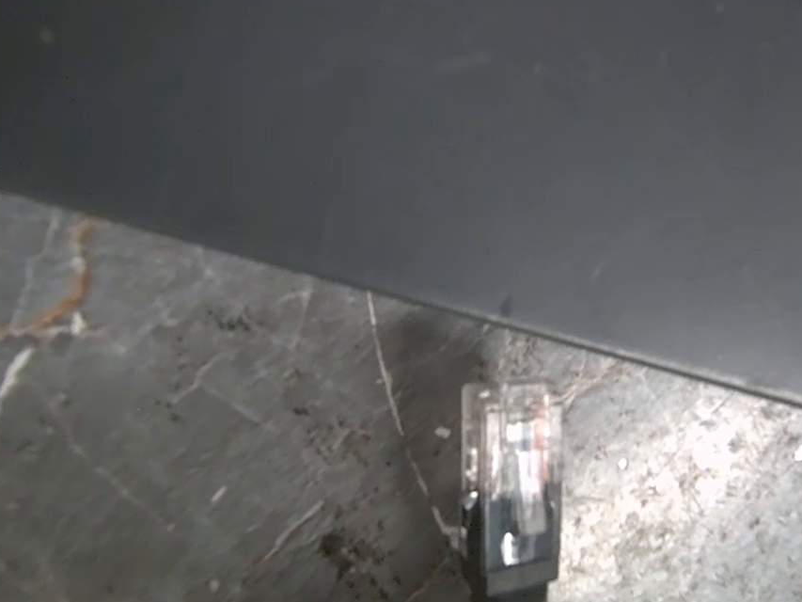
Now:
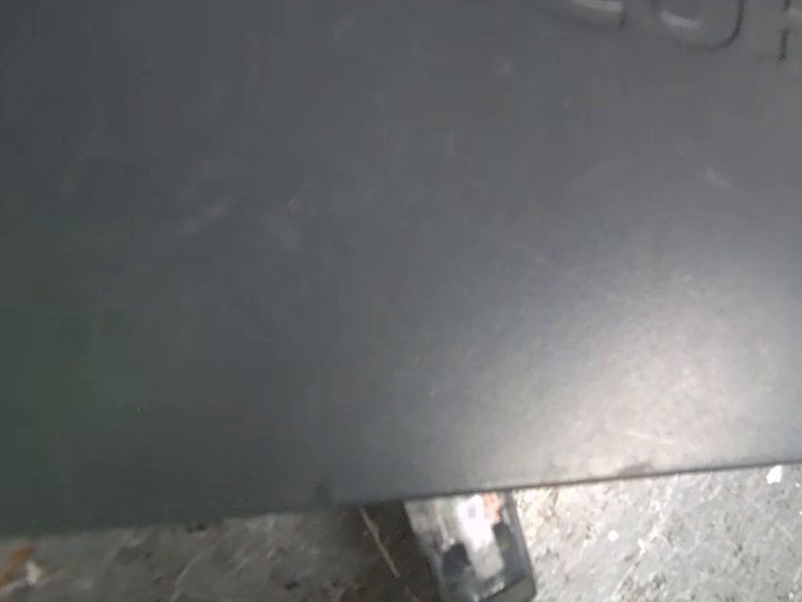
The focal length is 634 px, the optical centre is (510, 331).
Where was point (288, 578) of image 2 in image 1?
[299, 402]
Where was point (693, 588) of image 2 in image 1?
[700, 549]
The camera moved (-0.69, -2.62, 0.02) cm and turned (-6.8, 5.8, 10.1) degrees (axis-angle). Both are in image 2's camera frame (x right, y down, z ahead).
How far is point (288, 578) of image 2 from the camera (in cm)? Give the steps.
Same point in image 1: (299, 402)
Lens distortion: small, but non-square pixels can throw off triangulation
Depth ~ 8.5 cm
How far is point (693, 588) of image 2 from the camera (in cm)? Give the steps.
Same point in image 1: (700, 549)
Lens distortion: small, but non-square pixels can throw off triangulation
Depth ~ 11.1 cm
